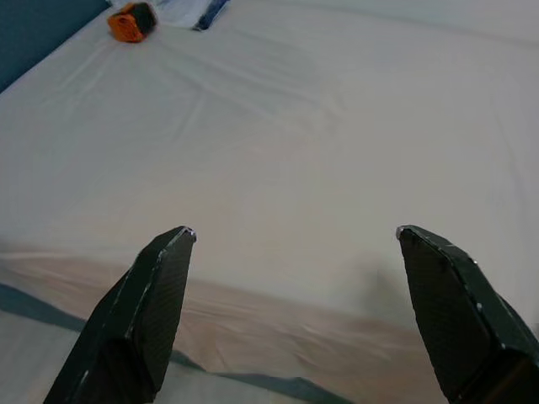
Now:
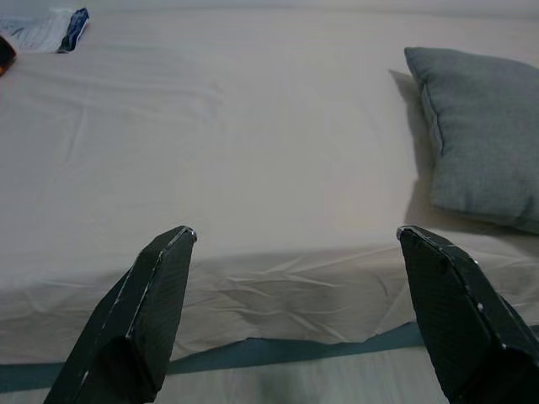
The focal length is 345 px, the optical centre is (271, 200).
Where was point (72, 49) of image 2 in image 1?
[206, 28]
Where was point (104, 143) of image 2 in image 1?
[212, 133]
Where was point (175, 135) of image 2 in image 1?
[284, 142]
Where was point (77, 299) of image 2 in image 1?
hidden
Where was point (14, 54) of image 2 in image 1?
[154, 23]
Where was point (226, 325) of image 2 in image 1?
[283, 362]
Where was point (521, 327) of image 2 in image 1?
on the gripper
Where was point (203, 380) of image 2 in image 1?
[238, 389]
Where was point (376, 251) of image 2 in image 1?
hidden
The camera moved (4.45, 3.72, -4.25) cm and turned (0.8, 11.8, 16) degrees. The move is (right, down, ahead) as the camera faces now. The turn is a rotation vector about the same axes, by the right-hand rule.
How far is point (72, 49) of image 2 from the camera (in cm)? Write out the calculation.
In image 1: (206, 28)
Lens distortion: small
Corrected for the turn = (206, 28) rotated by (-0.8, -11.8, -16) degrees = (81, 57)
Parallax in x = 81 - 72 = 9 px, too small to triangulate
Depth by eye ≈ 78.3 cm
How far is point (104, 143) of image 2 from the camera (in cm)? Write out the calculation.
In image 1: (212, 133)
Lens distortion: small
Corrected for the turn = (212, 133) rotated by (-0.8, -11.8, -16) degrees = (119, 164)
Parallax in y = 164 - 143 = 21 px
Pixels from centre = 164 - 200 = -36 px
Depth = (focal length * move down - pixels from centre * move ahead) / parallax = (345 * 3.72 - (-36) * (-4.25)) / 21 = (1283.4 - 153) / 21 = 1130.4 / 21 = 53.8 cm
